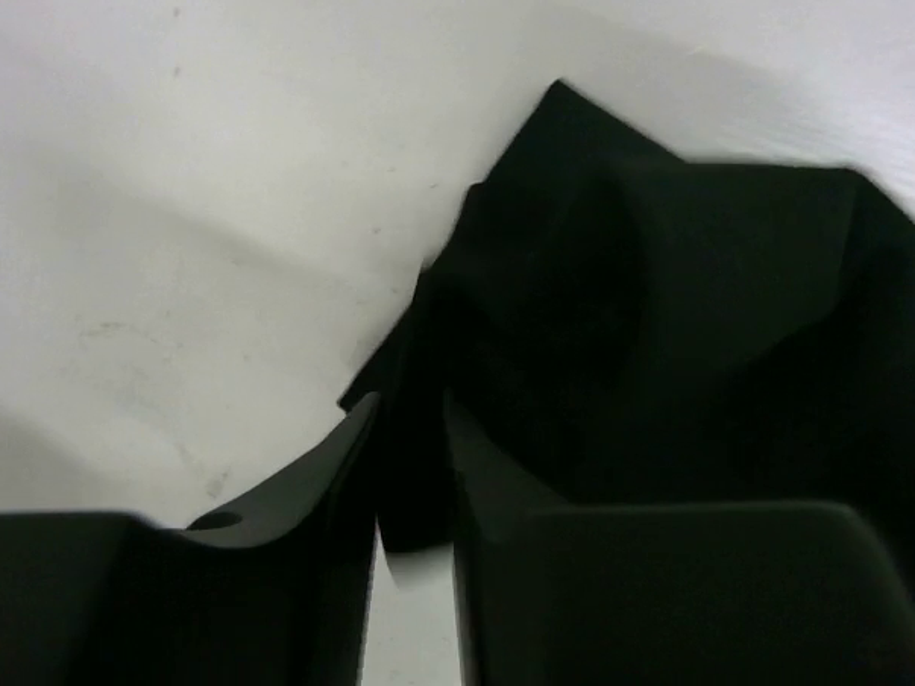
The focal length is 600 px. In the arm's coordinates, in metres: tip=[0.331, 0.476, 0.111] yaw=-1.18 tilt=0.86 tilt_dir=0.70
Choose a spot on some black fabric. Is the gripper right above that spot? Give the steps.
Black fabric: at (663, 328)
Where the gripper would land: (475, 373)
Offset right in the image ≈ 0.060 m
Offset up in the image ≈ 0.015 m
Image right, in the arm's axes = (cos(yaw), sin(yaw)) = (cos(-1.18), sin(-1.18)) = (0.381, -0.925)
Image up, in the arm's axes = (-sin(yaw), cos(yaw)) = (0.925, 0.381)
Move = offset right × image right + offset up × image up = 0.060 × (0.381, -0.925) + 0.015 × (0.925, 0.381) = (0.037, -0.050) m
Target = tip + move = (0.331, 0.476) + (0.037, -0.050) = (0.368, 0.426) m
Length of the move = √(0.037² + (-0.050)²) = 0.062 m
Lined up (within 0.02 m)? 0.062 ≥ 0.02, so no
